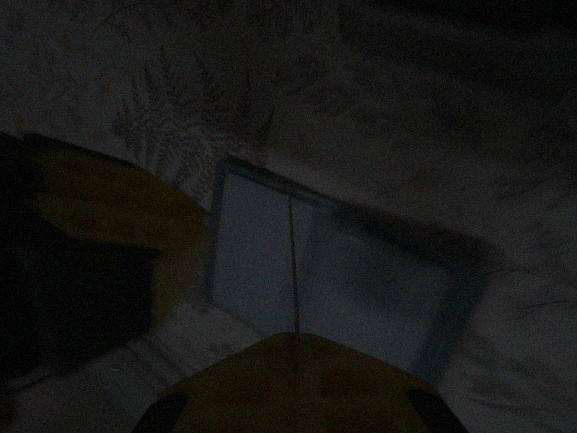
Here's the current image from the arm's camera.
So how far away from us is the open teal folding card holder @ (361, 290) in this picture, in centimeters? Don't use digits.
Eighteen centimetres
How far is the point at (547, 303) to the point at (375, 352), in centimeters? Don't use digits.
Eight centimetres
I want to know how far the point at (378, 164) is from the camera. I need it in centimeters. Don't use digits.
Seventeen centimetres
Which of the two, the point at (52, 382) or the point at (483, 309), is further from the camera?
The point at (52, 382)
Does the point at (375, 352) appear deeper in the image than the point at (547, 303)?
Yes
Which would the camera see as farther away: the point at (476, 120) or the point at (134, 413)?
The point at (134, 413)
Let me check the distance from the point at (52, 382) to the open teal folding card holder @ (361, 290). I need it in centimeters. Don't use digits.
Forty-eight centimetres
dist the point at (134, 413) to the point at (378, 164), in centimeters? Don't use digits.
Thirty-seven centimetres
